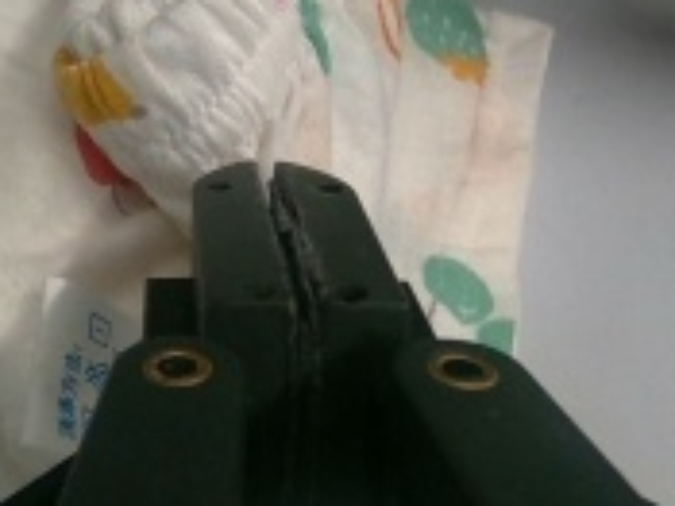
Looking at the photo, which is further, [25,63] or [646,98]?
[646,98]

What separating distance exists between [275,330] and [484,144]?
0.456 ft

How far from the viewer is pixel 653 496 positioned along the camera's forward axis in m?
0.178

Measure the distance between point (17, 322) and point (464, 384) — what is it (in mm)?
45

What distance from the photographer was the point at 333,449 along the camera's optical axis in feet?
0.260

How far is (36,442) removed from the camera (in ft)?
0.276

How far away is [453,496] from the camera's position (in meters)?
0.062

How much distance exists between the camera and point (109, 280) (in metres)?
0.093

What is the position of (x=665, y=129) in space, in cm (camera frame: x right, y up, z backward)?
(9.0, 3.5, -24.9)

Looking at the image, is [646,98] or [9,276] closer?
[9,276]

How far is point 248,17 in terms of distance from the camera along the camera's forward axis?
0.107 meters

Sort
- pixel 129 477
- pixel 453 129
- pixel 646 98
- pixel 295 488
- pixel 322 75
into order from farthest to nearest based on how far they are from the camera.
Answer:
pixel 646 98 > pixel 453 129 > pixel 322 75 > pixel 295 488 > pixel 129 477

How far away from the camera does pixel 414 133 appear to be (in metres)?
0.198

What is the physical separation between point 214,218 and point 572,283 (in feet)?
0.417

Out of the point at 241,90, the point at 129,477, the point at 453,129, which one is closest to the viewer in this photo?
the point at 129,477

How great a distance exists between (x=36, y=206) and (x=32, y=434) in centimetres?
2.8

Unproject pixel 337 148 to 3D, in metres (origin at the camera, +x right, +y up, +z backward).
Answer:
(0.000, 0.016, -0.132)

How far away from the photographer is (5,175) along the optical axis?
0.104 meters

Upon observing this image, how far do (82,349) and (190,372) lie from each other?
0.022 meters

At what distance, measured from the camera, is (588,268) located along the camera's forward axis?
203mm

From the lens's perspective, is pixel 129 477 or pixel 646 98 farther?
pixel 646 98

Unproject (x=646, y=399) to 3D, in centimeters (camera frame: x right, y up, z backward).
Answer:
(6.3, -3.0, -19.1)

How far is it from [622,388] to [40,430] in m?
0.138
